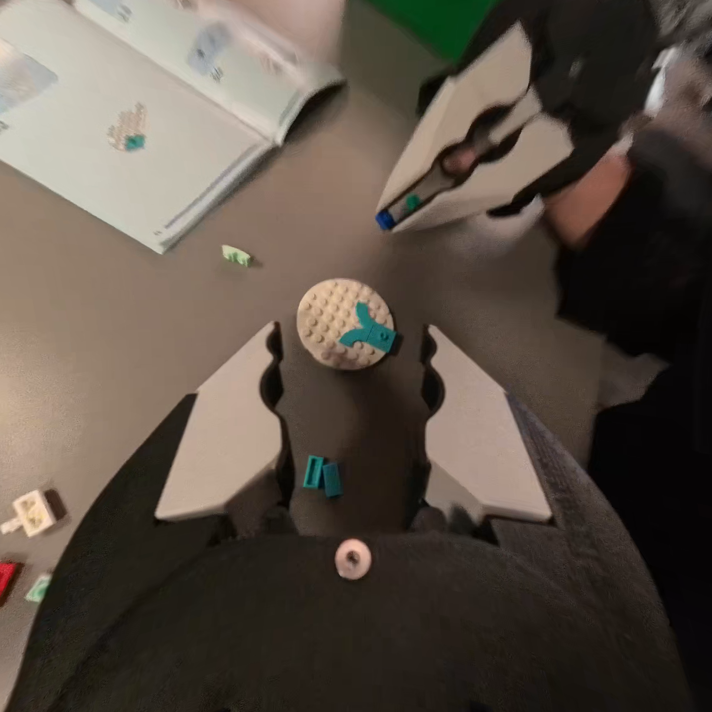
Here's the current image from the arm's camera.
[INFO] the round white plate seen at [335, 327] depth (from camera) (millimetres): 190
[INFO] farther target (point [108, 30], point [543, 61]): point [108, 30]
[INFO] point [96, 117] vs the small blue brick seen at [384, 221] farther: point [96, 117]
[INFO] distance camera to point [198, 496] (millimetres): 63
